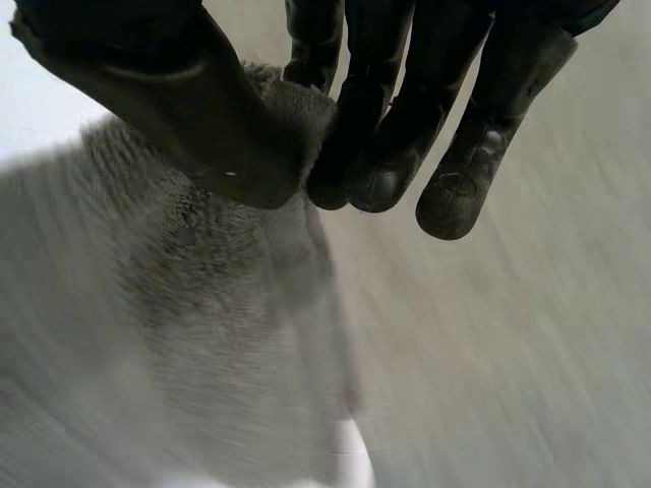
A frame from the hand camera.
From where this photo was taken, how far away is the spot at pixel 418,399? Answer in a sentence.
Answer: The distance between the lens and the spot at pixel 418,399 is 585 mm.
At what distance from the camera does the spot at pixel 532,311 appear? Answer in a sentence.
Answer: The distance between the lens and the spot at pixel 532,311 is 530 mm.
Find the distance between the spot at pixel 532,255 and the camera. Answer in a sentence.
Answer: Measured from the camera, the spot at pixel 532,255 is 522 mm away.
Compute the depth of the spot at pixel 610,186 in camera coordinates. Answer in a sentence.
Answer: The spot at pixel 610,186 appears at a camera distance of 489 mm.
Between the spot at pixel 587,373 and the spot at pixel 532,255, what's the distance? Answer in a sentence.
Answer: The direct distance between the spot at pixel 587,373 and the spot at pixel 532,255 works out to 173 mm.
